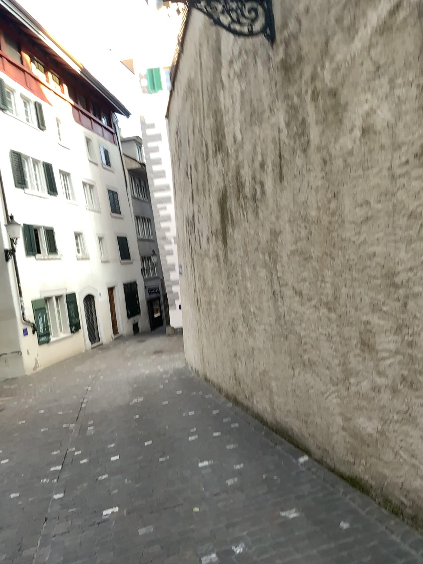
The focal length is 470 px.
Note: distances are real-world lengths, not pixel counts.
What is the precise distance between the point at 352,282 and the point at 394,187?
2.35ft

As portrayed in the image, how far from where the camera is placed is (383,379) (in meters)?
2.58

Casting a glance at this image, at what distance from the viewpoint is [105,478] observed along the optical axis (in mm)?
4270

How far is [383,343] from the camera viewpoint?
2.54 meters

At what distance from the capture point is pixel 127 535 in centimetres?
304

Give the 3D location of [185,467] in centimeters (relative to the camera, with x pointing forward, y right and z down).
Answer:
(413, -23, 169)

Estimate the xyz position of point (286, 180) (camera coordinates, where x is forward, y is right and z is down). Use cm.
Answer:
(374, 61, -76)

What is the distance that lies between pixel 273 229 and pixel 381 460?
2.20 m

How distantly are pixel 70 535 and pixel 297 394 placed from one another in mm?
2046

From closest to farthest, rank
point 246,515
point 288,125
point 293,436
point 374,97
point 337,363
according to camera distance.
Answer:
point 374,97
point 246,515
point 337,363
point 288,125
point 293,436

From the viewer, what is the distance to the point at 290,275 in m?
3.89

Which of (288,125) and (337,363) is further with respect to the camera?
(288,125)

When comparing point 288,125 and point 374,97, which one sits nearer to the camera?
point 374,97

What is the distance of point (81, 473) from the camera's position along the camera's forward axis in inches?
179

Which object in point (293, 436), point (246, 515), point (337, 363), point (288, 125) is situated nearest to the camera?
point (246, 515)

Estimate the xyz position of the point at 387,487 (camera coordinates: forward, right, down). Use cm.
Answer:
(263, 100, 119)

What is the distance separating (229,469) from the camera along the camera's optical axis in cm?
390

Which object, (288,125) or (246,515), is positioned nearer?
(246,515)

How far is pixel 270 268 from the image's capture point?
14.6ft

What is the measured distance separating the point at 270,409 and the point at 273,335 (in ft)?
2.78

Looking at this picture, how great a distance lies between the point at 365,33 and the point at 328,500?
8.96 feet

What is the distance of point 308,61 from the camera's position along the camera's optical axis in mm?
3119

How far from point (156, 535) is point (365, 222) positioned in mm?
2296
